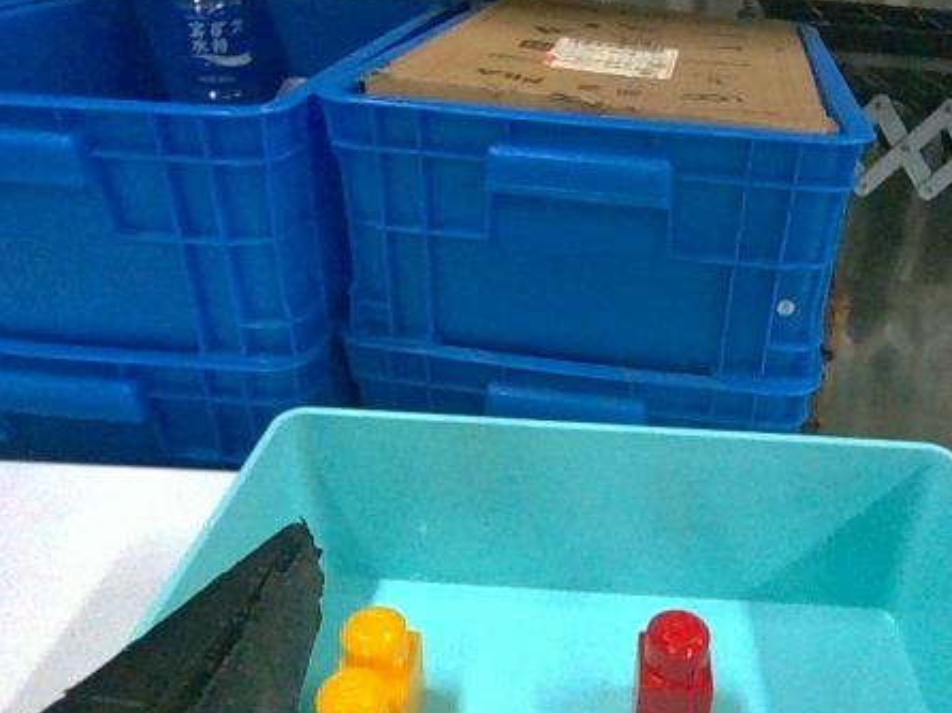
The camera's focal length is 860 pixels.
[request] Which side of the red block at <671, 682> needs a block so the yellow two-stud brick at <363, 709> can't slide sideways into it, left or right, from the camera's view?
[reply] left
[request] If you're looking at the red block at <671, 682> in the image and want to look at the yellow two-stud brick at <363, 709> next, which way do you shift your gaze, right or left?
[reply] left
